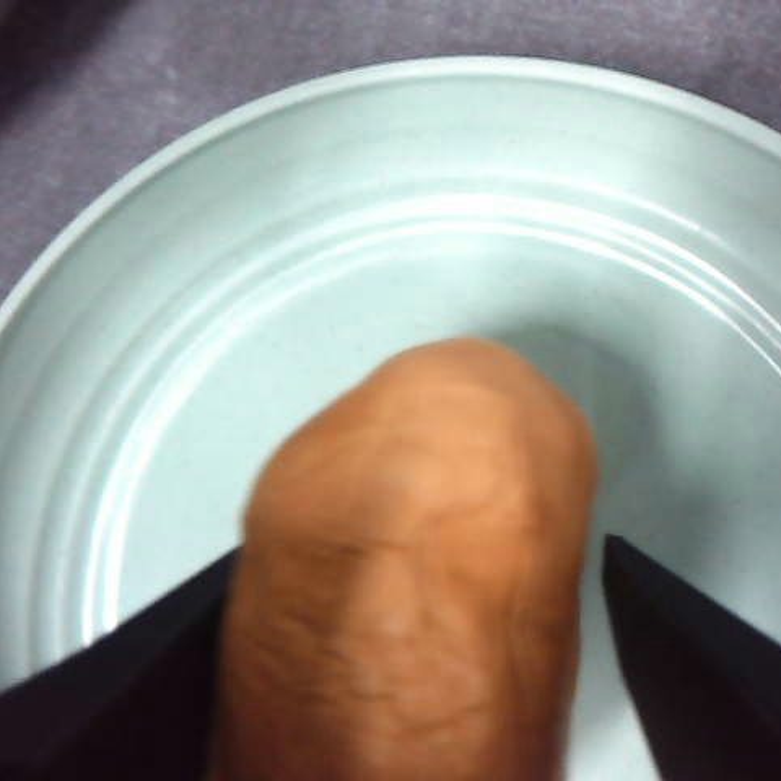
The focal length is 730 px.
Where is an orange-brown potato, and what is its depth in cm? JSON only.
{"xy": [399, 646], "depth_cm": 9.0}
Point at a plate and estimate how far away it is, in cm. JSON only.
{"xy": [728, 301], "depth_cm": 13.2}
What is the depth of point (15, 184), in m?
0.176
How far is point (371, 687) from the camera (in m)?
0.089
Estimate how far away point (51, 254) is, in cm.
13.7
